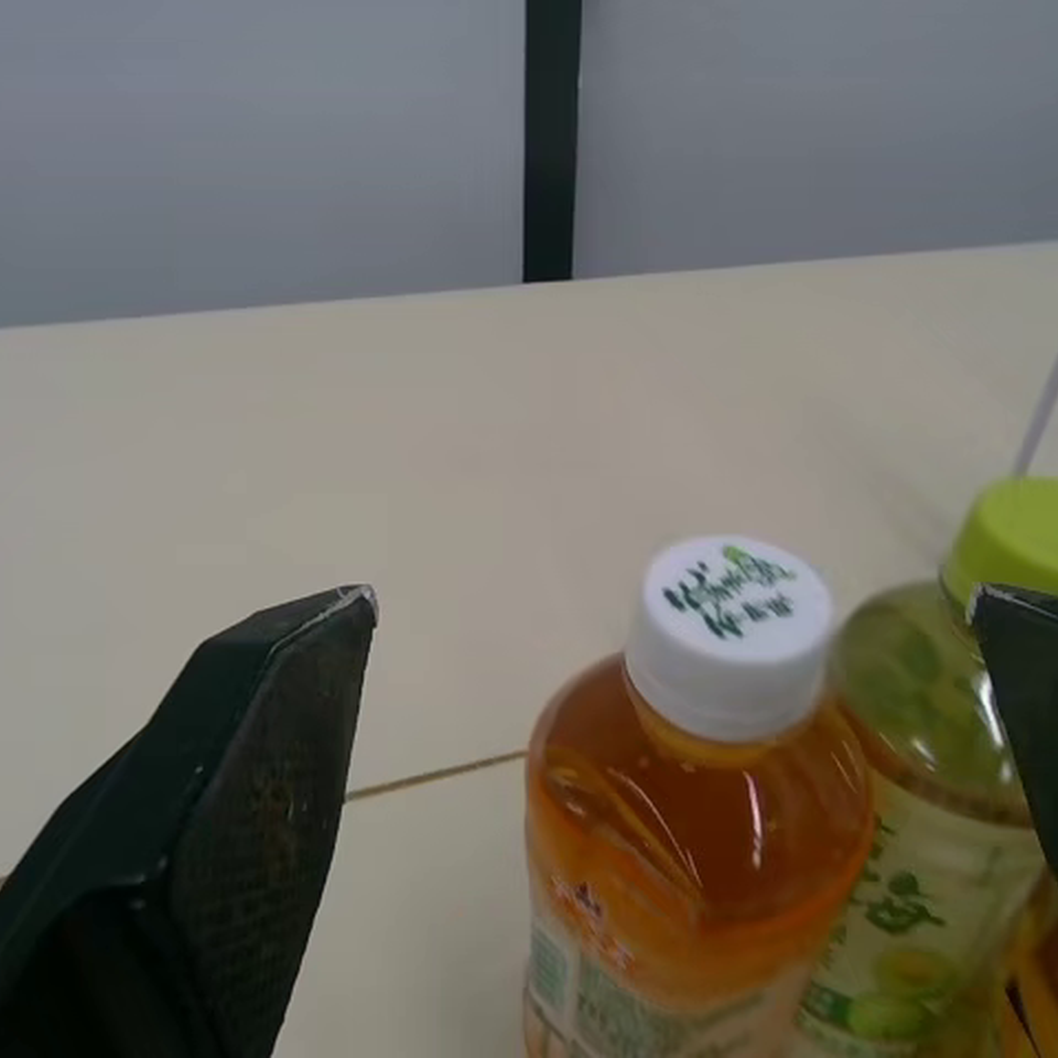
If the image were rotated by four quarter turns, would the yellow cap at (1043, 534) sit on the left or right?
right

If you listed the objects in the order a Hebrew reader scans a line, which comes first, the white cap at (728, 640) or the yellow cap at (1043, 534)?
the yellow cap

